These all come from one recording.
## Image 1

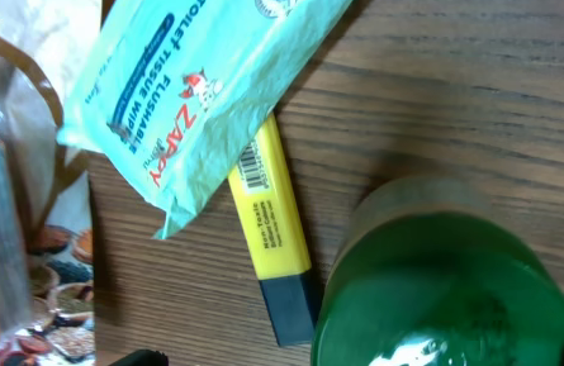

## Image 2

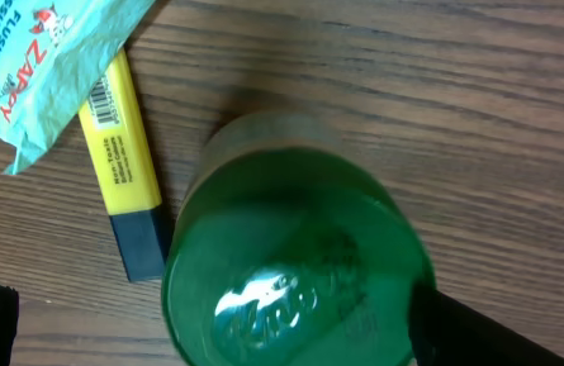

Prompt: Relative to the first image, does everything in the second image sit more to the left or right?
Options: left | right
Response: left

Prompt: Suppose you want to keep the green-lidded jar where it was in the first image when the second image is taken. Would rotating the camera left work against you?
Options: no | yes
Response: no

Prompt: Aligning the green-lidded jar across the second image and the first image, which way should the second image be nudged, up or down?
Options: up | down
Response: down

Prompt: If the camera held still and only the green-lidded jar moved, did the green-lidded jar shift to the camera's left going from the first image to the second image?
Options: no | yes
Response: yes

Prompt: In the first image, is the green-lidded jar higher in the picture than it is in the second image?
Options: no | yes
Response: no

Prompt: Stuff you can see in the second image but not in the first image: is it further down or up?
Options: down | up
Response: down

